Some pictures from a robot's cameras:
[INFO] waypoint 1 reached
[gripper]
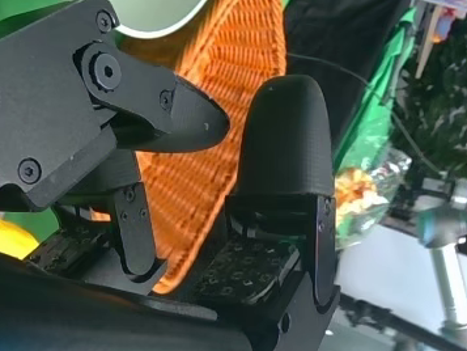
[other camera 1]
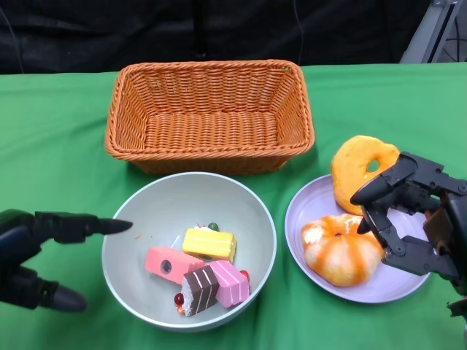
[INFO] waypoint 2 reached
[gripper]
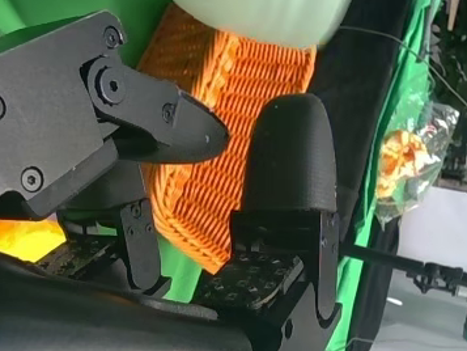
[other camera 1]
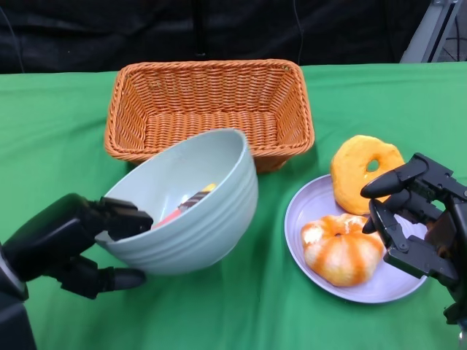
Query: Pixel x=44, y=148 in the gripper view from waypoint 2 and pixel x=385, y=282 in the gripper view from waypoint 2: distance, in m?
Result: It comes to 1.362 m.
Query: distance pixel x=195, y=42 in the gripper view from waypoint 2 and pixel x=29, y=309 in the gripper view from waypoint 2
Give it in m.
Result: ~0.337 m
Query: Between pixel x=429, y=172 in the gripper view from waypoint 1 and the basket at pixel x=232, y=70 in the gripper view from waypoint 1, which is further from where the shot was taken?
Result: Pixel x=429, y=172 in the gripper view from waypoint 1 is more distant.
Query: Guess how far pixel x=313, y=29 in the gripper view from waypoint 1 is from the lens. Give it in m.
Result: About 1.161 m.
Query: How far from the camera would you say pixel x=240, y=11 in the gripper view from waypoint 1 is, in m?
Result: Estimated at 0.509 m.
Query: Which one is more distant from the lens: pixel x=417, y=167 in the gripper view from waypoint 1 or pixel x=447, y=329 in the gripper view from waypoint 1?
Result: The more distant is pixel x=447, y=329 in the gripper view from waypoint 1.
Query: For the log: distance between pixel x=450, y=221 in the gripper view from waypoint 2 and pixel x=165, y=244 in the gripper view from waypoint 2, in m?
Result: Estimated: 1.682 m.
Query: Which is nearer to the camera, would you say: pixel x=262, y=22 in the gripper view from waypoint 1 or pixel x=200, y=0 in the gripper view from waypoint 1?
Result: Pixel x=200, y=0 in the gripper view from waypoint 1.
